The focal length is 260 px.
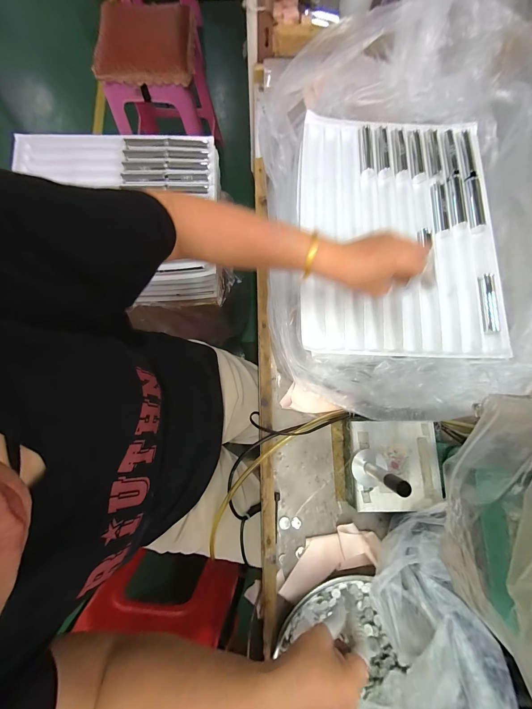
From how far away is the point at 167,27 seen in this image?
0.824 m

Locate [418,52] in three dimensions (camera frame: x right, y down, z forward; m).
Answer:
(0.267, -0.530, 0.459)

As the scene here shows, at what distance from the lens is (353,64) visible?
1.569ft

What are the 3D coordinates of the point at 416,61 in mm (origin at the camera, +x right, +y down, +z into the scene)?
(267, -520, 465)

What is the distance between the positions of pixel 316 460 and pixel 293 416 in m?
0.076

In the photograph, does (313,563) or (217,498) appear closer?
(313,563)

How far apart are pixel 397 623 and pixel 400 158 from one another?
70.3 centimetres

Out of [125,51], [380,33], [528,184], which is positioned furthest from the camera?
[125,51]

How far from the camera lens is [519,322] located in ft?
1.227

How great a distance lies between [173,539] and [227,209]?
0.522 m

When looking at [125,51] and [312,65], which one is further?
[125,51]

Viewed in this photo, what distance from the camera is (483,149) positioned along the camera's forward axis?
1.558ft

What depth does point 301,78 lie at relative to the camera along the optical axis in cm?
49.3

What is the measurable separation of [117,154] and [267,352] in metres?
0.558

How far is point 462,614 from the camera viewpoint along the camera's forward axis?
0.326 metres

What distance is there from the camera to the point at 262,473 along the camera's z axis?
38.8 centimetres

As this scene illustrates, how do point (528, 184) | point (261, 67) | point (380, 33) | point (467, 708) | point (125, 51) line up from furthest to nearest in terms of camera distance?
point (125, 51) → point (261, 67) → point (380, 33) → point (528, 184) → point (467, 708)

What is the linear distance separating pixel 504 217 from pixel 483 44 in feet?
0.962

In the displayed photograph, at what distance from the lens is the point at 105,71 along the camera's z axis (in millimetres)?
812

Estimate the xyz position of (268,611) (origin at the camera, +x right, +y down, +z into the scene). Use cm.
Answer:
(0.3, 34.8, 35.4)

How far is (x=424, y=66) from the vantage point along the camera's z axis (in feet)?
1.531

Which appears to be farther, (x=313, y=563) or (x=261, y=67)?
(x=261, y=67)

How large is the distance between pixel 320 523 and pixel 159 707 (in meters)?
0.259
